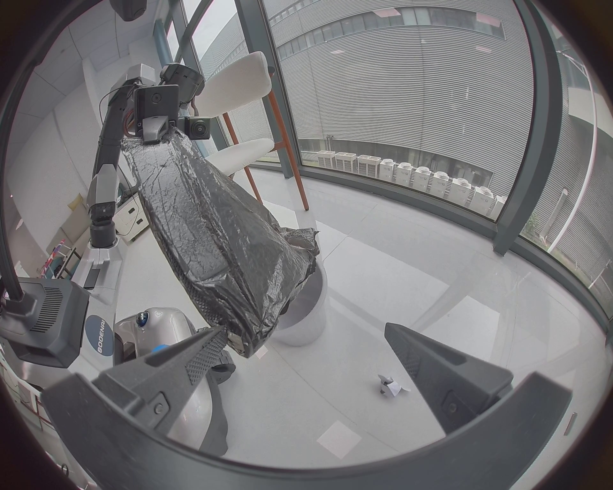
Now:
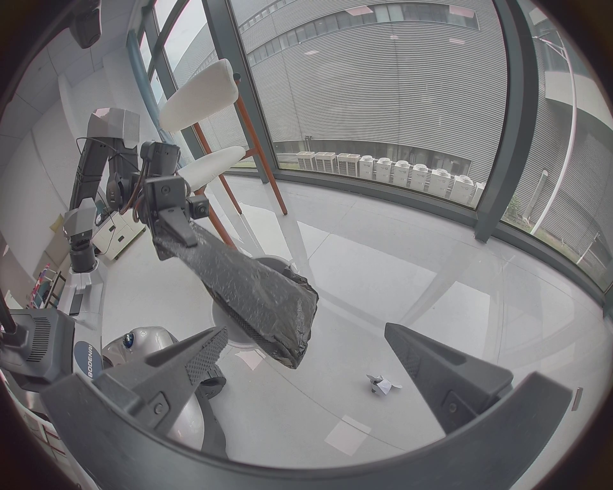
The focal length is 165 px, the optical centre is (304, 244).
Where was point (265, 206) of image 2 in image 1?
[284, 202]
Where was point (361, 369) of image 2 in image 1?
[372, 369]
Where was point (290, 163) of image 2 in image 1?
[310, 161]
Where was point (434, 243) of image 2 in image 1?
[451, 251]
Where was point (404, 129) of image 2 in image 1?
[429, 135]
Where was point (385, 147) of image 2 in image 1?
[407, 152]
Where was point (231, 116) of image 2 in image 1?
[258, 109]
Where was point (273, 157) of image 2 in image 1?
[297, 153]
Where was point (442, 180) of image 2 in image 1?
[463, 190]
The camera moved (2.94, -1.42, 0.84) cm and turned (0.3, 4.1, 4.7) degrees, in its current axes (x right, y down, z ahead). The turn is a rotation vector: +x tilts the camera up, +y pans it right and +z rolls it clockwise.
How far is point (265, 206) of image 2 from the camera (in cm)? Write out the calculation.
Same point in image 1: (284, 202)
Lens distortion: small
With the camera's turn undone = (284, 202) rotated by (-0.3, -4.1, -4.7) degrees = (269, 205)
Disparity in x = 269 - 265 = 4 px, too small to triangulate
Depth ≈ 102.9 cm
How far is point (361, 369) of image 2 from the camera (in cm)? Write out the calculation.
Same point in image 1: (372, 369)
Lens distortion: too large to triangulate
Depth ≈ 37.1 cm
